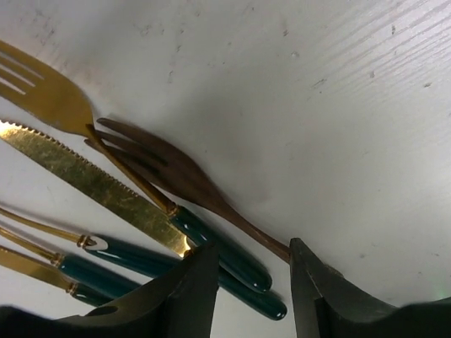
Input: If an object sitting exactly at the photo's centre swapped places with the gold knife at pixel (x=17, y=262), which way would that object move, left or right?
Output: left
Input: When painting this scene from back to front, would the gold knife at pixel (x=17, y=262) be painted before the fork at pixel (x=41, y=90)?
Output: yes
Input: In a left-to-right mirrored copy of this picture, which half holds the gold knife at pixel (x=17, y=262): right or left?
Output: right
